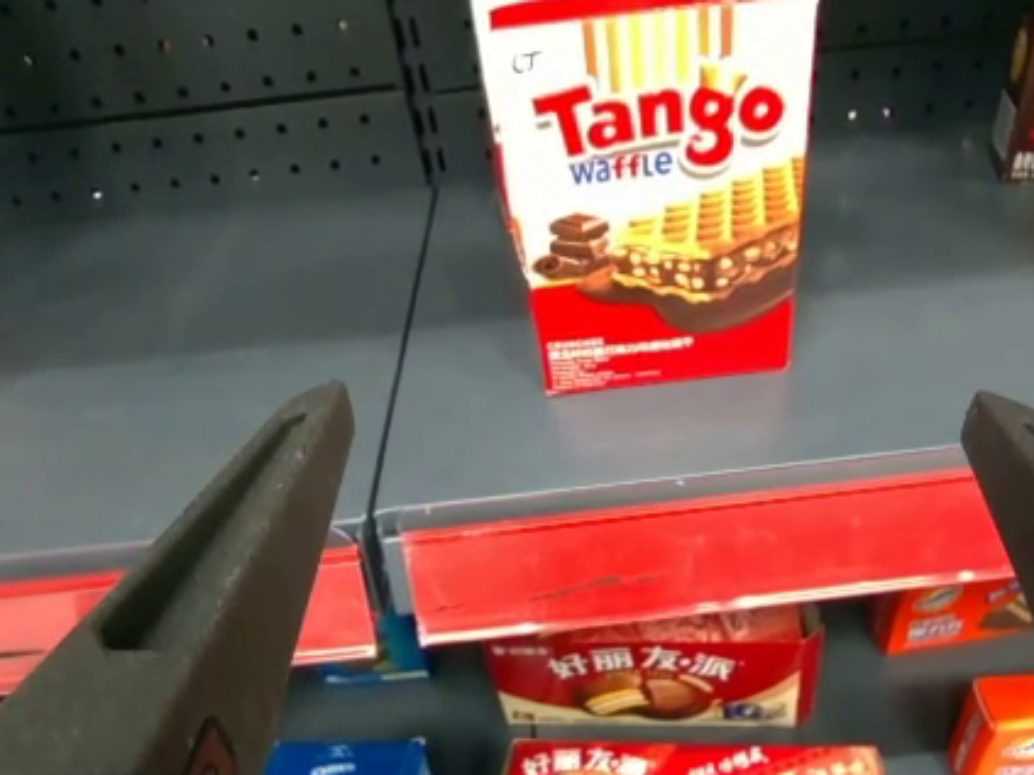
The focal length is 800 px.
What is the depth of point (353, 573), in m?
0.264
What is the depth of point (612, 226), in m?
0.275
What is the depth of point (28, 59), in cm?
43.5
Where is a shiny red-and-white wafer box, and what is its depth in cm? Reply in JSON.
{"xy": [649, 177], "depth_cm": 26.8}
